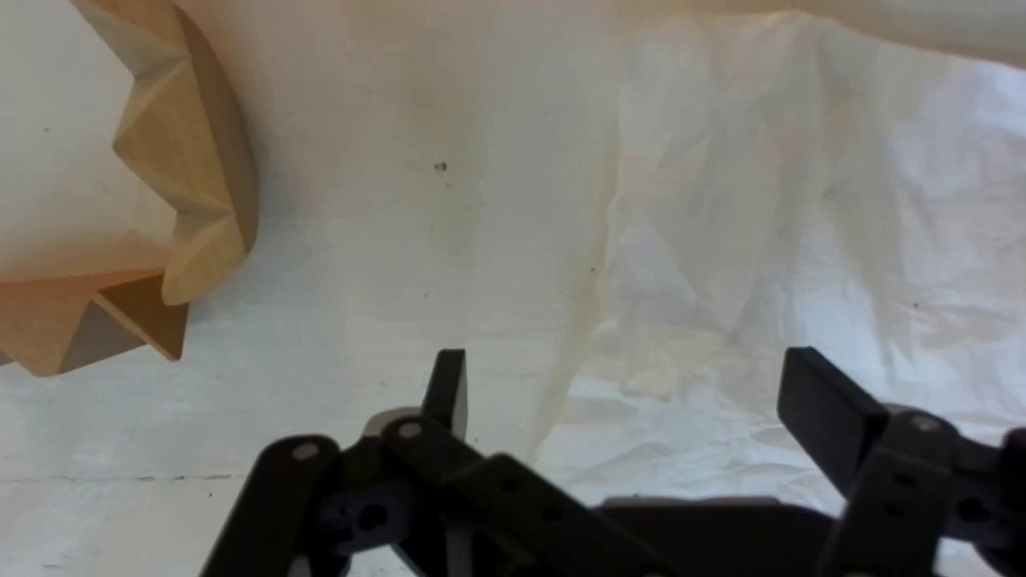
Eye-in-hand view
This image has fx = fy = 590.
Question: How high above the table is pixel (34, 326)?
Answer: 2.0 cm

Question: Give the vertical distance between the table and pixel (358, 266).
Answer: 0.0 cm

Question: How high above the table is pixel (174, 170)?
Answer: 2.2 cm

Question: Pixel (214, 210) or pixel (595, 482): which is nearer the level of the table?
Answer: pixel (595, 482)

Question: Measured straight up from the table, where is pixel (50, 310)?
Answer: 1.9 cm

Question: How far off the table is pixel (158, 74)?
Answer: 1.9 cm

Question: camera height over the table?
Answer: 16.6 cm

